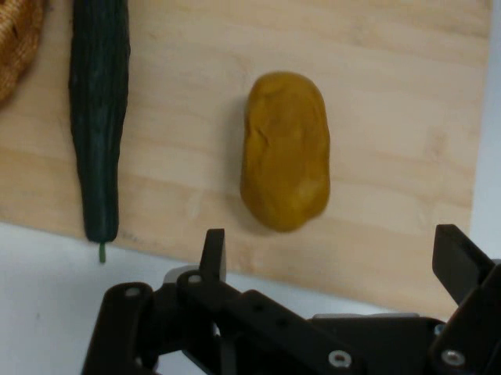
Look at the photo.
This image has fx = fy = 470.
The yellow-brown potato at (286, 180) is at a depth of 24 cm.
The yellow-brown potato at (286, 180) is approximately 4 cm in width.
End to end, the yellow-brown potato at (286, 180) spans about 9 cm.
